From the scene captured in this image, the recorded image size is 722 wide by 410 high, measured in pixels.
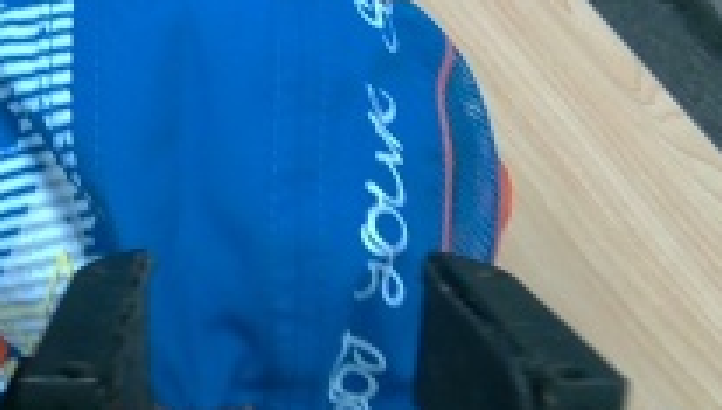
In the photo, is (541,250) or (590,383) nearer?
(590,383)

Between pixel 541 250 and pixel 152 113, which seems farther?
pixel 541 250

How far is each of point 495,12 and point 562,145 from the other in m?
0.106

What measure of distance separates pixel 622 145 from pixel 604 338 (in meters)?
0.130

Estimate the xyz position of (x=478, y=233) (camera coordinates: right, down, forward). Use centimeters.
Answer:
(2.8, 0.7, 19.4)

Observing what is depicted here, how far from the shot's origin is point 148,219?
14.6 centimetres

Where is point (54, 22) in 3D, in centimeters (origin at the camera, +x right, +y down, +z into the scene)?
(-6.1, -3.7, 14.7)

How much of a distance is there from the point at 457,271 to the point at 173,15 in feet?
0.276

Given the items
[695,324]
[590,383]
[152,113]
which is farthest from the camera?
[695,324]

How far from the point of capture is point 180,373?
0.147 metres

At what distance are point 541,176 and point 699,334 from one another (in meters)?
0.121

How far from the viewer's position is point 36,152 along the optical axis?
0.156 meters

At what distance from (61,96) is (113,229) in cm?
2.8

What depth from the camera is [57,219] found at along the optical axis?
0.156 meters

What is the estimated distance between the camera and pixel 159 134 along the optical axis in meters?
0.146

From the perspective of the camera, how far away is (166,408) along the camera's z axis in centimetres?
14.7

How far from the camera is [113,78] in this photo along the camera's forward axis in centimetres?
14.4

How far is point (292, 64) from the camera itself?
15.6 cm

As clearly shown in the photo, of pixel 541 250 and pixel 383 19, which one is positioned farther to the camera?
pixel 541 250

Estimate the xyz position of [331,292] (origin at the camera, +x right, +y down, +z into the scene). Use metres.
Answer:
(-0.006, 0.018, 0.154)

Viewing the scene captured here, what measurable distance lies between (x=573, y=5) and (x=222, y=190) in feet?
1.507

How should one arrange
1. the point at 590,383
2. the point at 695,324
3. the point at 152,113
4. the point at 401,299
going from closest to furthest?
the point at 590,383 < the point at 152,113 < the point at 401,299 < the point at 695,324

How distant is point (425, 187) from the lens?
172 millimetres
